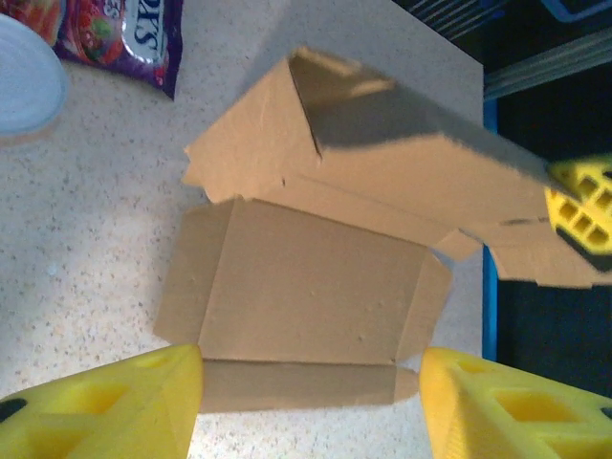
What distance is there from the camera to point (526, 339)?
66.0 centimetres

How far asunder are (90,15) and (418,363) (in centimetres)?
55.5

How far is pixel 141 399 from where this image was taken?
0.06 meters

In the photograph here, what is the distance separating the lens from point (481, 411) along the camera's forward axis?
62 mm

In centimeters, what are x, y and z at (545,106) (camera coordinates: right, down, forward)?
(44.1, -22.5, 67.7)

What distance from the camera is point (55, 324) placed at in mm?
286

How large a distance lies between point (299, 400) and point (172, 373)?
37.3 centimetres

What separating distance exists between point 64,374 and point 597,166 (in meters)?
0.39

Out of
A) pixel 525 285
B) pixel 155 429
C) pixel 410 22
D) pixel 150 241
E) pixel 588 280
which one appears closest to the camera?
pixel 155 429

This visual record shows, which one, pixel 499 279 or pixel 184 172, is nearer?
pixel 184 172

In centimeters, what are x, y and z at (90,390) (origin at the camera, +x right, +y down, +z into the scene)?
(-4.1, 3.1, 7.0)

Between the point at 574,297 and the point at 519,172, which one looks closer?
the point at 519,172

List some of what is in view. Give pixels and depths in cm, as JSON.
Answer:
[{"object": "white lid", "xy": [24, 81], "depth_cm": 23.3}, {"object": "purple packet", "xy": [124, 38], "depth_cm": 29.8}]

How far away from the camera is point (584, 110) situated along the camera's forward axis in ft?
2.06

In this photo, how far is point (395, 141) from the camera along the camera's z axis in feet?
0.53

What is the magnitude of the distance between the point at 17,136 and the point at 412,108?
241mm

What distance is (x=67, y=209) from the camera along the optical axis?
0.965ft

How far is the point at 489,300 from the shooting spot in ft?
2.28
